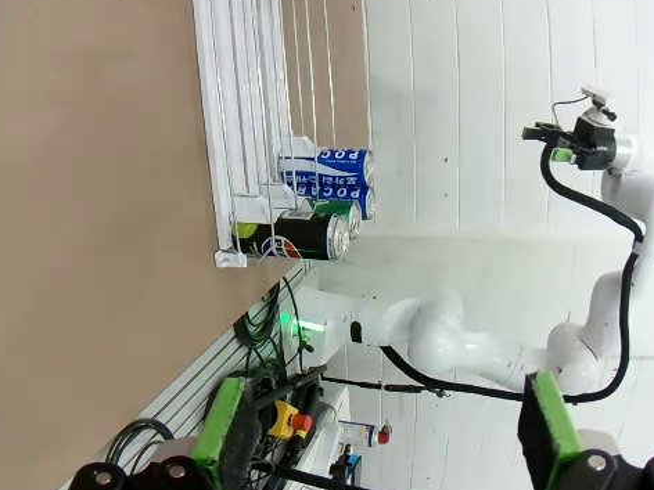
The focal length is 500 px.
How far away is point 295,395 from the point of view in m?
1.235

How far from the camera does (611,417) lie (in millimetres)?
2137

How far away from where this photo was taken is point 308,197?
738mm

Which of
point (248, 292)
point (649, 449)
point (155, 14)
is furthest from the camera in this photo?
point (649, 449)

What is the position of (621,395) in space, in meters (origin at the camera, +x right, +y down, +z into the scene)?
(1.434, 0.740, 2.079)

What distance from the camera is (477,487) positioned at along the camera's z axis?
2450 millimetres

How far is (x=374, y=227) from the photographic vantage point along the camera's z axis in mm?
2264

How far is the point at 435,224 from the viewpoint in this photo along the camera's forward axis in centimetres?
214.0

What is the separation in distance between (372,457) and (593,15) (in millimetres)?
2427

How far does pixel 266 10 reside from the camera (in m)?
0.644

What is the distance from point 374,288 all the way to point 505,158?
0.832 m

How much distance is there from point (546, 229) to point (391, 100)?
0.847 m

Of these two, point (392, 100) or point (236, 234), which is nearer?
point (236, 234)

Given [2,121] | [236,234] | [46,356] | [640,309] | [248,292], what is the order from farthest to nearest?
[640,309], [248,292], [236,234], [46,356], [2,121]

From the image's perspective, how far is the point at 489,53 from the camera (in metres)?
1.836

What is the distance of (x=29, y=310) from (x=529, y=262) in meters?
1.980

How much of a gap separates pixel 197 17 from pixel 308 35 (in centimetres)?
33.3

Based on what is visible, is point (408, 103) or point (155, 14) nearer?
point (155, 14)

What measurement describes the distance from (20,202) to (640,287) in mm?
974

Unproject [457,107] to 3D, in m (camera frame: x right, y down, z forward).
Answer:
(0.538, -0.560, 1.953)

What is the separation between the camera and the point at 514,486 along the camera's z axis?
2376mm

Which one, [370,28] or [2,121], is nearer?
[2,121]

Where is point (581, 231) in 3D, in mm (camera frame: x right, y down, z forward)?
(1048, -47, 1889)
